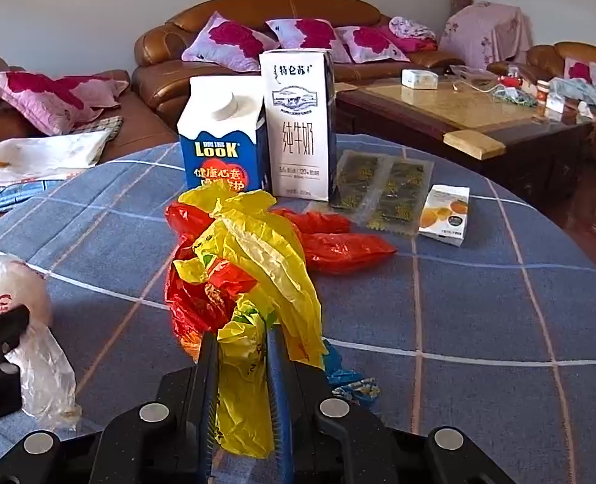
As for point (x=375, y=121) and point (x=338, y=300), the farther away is point (x=375, y=121).
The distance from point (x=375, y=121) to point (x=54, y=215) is 113.6 centimeters.
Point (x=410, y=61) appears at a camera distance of 236.7 centimeters.
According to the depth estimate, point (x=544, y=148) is 116.0 centimeters from the camera.
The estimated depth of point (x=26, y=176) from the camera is 77.3 centimeters.
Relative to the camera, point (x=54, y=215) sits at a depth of 30.9 centimeters.
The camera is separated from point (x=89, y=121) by 139.5 centimeters.
